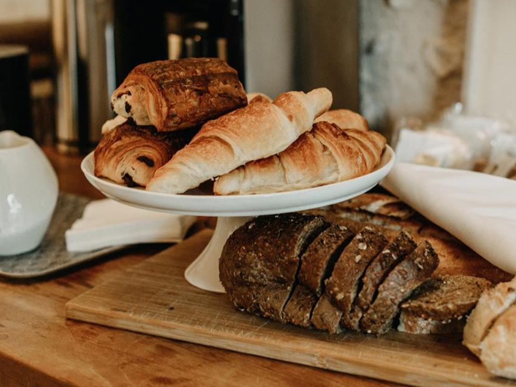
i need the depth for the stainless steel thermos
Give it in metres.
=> 1.657
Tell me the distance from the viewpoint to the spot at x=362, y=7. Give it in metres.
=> 1.672
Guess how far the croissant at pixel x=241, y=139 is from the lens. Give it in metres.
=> 1.067
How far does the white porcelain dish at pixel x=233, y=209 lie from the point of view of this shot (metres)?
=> 1.063
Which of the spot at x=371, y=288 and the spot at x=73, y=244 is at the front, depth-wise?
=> spot at x=371, y=288
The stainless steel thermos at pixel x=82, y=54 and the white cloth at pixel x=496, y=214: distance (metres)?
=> 0.716
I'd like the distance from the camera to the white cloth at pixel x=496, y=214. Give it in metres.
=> 1.152
